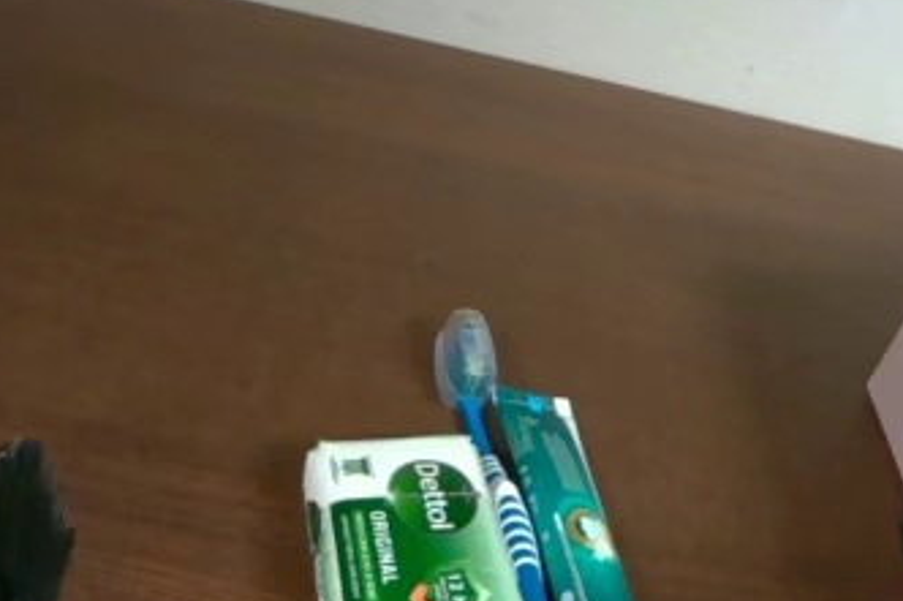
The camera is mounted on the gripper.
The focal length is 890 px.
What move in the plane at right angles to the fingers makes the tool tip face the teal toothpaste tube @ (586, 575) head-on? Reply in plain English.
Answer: I'd say 2.8 cm to the right and 15.2 cm down.
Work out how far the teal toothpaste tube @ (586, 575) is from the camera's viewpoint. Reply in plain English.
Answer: Somewhere near 26.3 cm.
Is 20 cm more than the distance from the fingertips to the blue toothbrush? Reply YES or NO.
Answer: NO.
